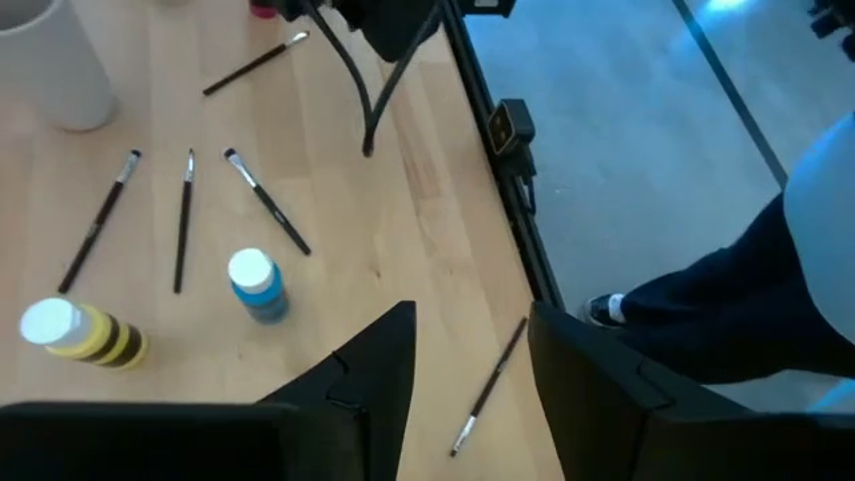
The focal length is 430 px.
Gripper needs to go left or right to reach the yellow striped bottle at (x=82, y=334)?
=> From what I can see, left.
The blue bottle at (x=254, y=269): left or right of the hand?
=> My answer: left.
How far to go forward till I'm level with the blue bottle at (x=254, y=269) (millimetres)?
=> The blue bottle at (x=254, y=269) is 163 millimetres ahead.
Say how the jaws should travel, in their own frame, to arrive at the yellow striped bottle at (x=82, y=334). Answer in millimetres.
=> The gripper should go 223 millimetres left, 85 millimetres down and 128 millimetres forward.
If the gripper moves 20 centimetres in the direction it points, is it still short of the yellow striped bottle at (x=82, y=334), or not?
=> no
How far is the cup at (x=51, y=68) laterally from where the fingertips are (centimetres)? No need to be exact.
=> It's 30 centimetres left.
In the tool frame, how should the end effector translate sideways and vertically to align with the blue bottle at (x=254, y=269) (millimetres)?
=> The in-plane displacement from the gripper axis to the blue bottle at (x=254, y=269) amounts to 127 millimetres left and 56 millimetres down.
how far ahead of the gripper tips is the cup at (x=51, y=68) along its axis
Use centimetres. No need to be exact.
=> 25 centimetres or so.
